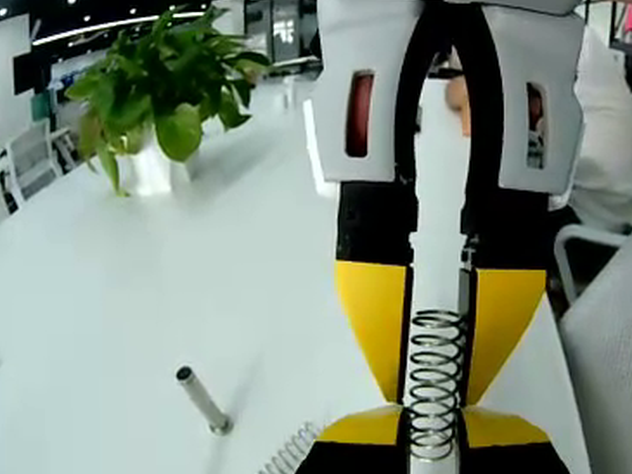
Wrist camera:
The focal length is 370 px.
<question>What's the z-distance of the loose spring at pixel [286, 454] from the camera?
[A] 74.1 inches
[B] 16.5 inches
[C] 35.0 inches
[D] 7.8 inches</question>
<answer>D</answer>
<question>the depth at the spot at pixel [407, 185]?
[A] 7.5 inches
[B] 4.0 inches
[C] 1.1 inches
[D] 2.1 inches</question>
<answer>B</answer>
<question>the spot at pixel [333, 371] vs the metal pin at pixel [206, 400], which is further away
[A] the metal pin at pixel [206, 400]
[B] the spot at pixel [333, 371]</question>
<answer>B</answer>
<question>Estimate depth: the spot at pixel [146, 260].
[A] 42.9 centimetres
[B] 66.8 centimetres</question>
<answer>A</answer>
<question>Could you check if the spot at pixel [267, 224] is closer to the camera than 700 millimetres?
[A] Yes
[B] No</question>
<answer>A</answer>
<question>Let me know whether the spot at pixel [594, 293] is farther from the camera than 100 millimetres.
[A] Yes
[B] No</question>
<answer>A</answer>
